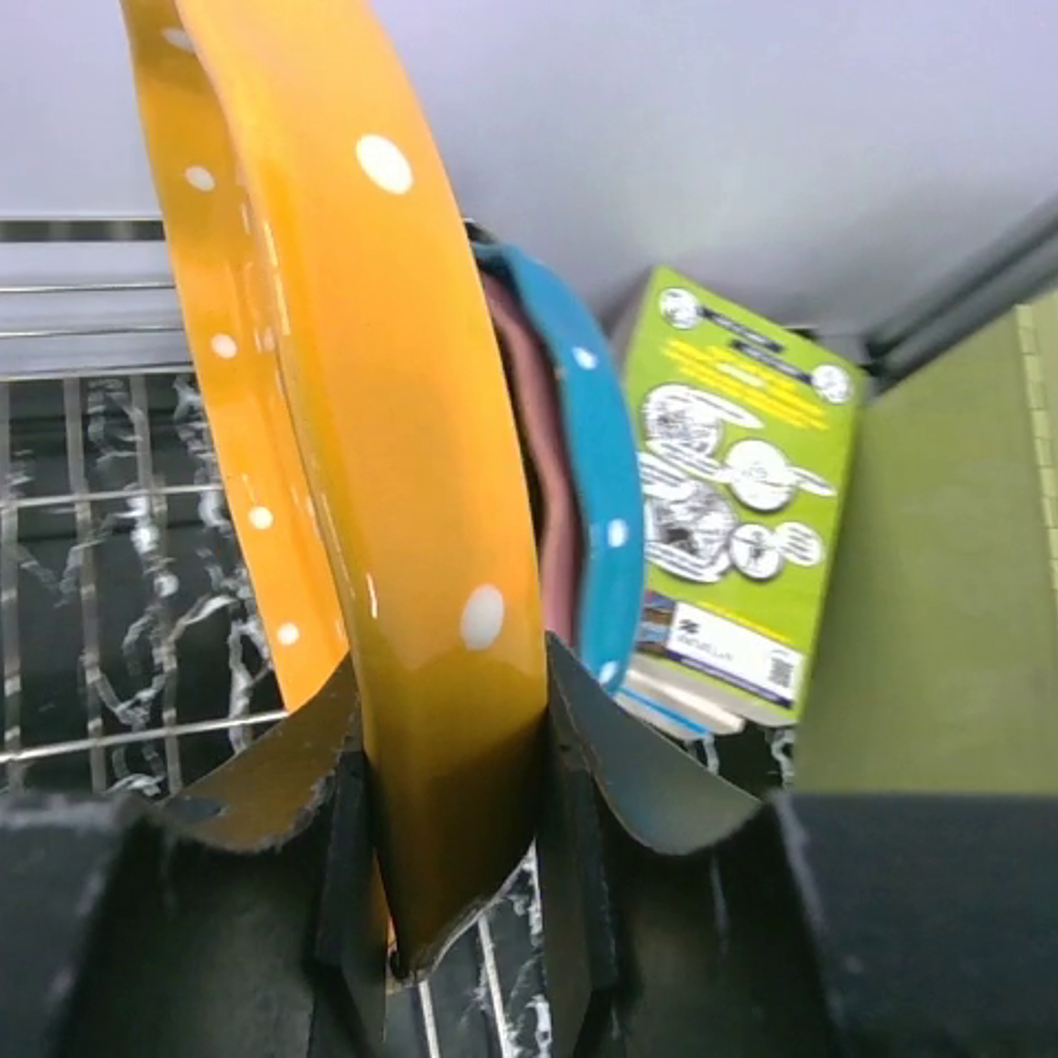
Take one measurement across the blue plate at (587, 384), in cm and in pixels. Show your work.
Actual span ≈ 12.5 cm
Edge pixels: (532, 258), (632, 644)
Apparent span = √((632 − 532)² + (644 − 258)²) = 399 px
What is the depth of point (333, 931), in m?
0.075
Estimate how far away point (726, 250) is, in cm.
44.3
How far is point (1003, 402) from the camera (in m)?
0.355
